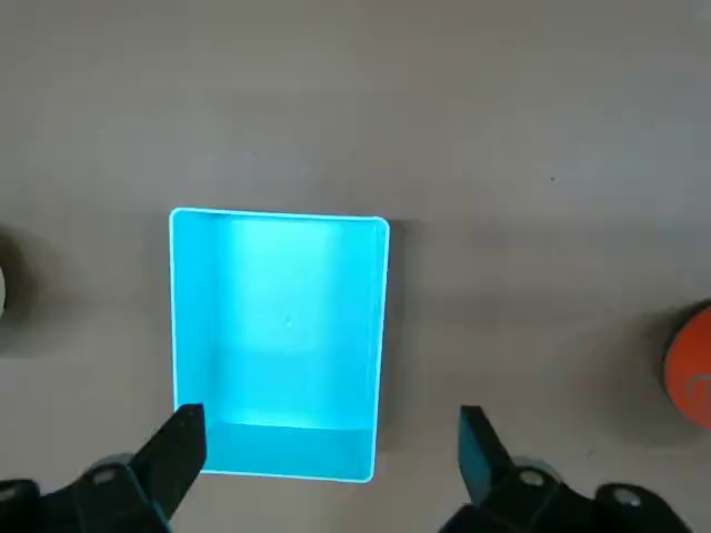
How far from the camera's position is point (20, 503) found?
3.53 inches

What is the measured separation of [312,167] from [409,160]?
125 mm

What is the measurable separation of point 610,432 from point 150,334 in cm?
66.6

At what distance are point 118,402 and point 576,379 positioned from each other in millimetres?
652

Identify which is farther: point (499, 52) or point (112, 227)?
point (112, 227)

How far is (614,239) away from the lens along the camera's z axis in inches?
22.20

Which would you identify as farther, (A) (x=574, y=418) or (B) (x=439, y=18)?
(A) (x=574, y=418)

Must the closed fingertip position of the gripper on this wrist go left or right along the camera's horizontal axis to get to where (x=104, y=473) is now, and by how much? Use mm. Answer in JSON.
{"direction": "left", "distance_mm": 49}

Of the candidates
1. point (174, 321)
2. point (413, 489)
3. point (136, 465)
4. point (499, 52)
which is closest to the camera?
point (136, 465)

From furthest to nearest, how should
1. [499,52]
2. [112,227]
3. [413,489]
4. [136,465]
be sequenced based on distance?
[413,489], [112,227], [499,52], [136,465]

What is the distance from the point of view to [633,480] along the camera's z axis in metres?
0.62

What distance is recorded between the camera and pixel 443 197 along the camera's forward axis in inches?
22.04

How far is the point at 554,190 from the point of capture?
1.821 ft

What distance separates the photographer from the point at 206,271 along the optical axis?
56.4cm

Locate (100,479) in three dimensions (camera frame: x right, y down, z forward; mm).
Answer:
(-57, 46, 95)

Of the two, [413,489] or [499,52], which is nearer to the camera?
[499,52]

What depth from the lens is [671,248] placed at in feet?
1.85

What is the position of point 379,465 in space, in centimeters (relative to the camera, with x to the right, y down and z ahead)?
(3.2, 28.2, 62.5)

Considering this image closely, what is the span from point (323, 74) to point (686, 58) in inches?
17.52

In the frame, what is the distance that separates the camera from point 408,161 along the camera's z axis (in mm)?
553

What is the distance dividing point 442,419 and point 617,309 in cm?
28.2

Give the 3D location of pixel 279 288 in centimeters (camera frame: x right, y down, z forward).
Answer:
(-10.6, 2.1, 58.5)

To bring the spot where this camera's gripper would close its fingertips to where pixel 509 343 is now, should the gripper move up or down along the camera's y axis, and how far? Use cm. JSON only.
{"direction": "down", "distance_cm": 4.7}

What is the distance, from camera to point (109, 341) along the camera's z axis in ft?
1.98

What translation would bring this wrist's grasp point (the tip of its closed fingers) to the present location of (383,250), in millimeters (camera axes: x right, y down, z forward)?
(38, -75, 324)

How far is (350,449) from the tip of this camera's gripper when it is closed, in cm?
45.8

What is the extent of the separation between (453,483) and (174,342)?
440 mm
